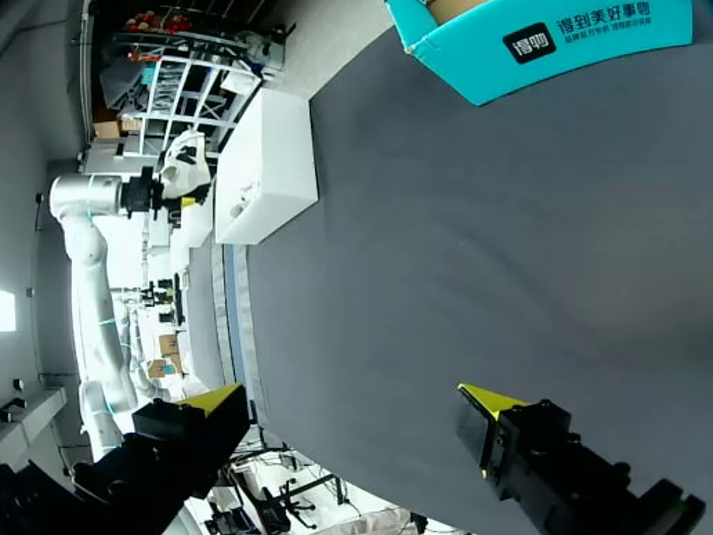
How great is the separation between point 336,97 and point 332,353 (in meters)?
0.582

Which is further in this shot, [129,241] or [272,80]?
[129,241]

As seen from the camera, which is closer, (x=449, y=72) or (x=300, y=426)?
(x=449, y=72)

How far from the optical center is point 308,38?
224.4 cm

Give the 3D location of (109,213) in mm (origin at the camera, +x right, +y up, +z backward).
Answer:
(-573, 136, -487)

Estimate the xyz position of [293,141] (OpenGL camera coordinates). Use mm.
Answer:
(-144, 294, -620)

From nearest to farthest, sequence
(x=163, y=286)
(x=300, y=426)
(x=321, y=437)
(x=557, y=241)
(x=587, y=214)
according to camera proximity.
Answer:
(x=587, y=214), (x=557, y=241), (x=321, y=437), (x=300, y=426), (x=163, y=286)

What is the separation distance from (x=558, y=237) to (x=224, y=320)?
1.362 meters

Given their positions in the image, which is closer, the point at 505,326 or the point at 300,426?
the point at 505,326

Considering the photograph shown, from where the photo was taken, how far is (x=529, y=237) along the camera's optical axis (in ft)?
0.998

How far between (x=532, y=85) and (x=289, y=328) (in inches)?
29.57

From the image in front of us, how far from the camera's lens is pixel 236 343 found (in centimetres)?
115.6

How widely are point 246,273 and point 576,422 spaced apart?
1018 millimetres

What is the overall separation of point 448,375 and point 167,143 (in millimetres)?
5207

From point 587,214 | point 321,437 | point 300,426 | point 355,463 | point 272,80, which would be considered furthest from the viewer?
point 272,80

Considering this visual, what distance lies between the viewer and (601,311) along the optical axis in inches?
9.17

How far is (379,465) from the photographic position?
1.600ft

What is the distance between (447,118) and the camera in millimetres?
386

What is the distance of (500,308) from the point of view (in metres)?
0.333

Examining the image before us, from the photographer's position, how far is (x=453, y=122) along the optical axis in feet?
1.241

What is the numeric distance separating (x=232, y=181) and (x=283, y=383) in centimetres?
64.1

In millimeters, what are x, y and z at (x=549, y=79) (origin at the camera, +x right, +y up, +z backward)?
(251, 250, -257)

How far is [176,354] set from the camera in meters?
3.685
